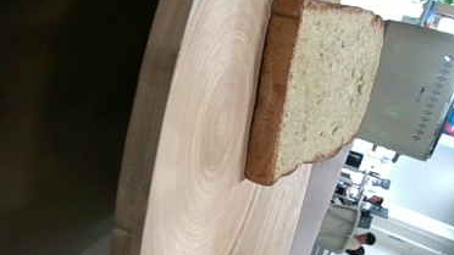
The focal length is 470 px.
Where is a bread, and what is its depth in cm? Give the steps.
Position in the image: (322, 46)
Endpoints: (299, 165), (331, 3)
Span in the image = √((331 - 299)² + (165 - 3)²) = 165 px
Actual span ≈ 9.7 cm
Distance = focal length · actual span / span in the image = 470 · 9.7 / 165 = 27.6 cm
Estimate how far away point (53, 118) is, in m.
0.153
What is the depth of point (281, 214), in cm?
33.9
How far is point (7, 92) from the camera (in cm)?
13.1
